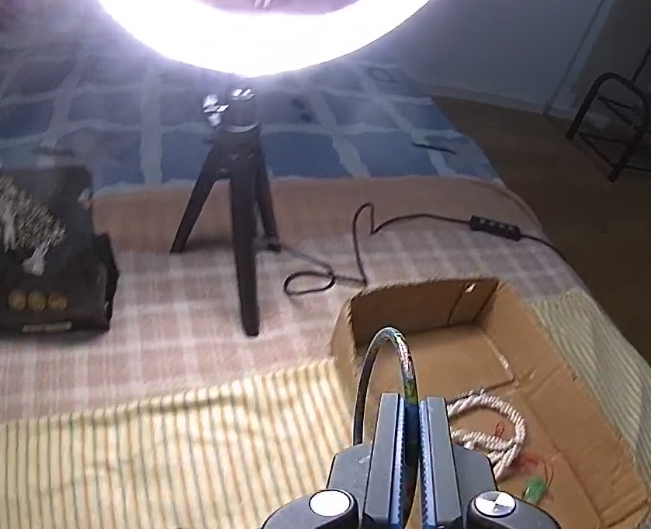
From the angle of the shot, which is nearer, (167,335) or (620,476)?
(620,476)

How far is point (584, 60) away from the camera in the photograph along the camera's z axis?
1.865 metres

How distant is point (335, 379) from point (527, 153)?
155.0 centimetres

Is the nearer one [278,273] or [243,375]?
[243,375]

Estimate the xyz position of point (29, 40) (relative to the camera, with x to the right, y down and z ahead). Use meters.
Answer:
(-0.664, -0.481, 0.813)

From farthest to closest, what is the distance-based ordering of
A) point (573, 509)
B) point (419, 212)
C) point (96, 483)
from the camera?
point (419, 212) > point (573, 509) > point (96, 483)

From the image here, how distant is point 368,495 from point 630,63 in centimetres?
258.1

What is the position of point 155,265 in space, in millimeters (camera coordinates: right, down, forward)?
(-168, 0, 452)

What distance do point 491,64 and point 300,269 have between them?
173.4 cm

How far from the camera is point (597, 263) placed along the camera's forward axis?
1222 mm

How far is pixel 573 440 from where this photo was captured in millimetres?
352

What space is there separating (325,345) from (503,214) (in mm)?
365

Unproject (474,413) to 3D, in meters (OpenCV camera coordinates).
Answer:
(0.126, 0.129, 0.384)

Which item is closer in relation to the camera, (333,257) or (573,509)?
(573,509)

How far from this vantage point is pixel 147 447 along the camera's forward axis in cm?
31.8

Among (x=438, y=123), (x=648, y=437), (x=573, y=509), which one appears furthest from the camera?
(x=438, y=123)

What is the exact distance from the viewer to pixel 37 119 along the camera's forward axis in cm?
62.9

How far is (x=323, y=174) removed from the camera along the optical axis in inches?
25.46

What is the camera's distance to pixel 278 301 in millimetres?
452

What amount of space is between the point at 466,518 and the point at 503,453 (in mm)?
323

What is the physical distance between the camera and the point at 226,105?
0.337 metres

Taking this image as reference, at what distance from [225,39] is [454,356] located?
1.079ft

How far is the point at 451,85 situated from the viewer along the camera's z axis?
73.44 inches
